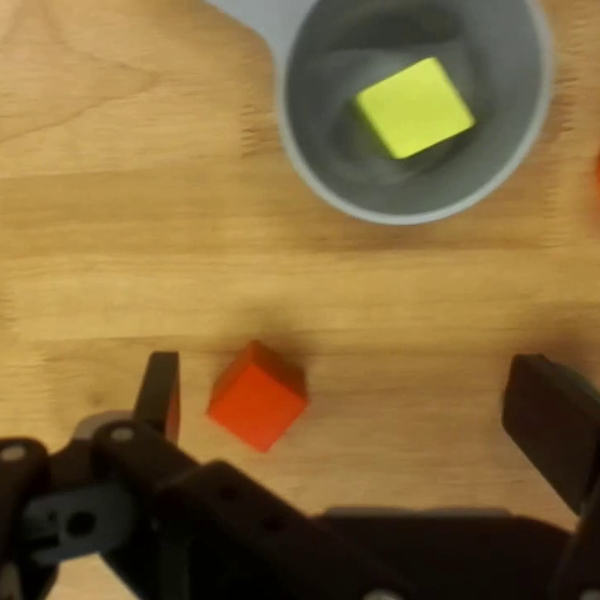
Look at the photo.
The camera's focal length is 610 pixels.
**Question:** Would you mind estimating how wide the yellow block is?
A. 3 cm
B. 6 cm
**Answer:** A

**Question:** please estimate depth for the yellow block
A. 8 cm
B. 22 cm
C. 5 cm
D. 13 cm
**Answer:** B

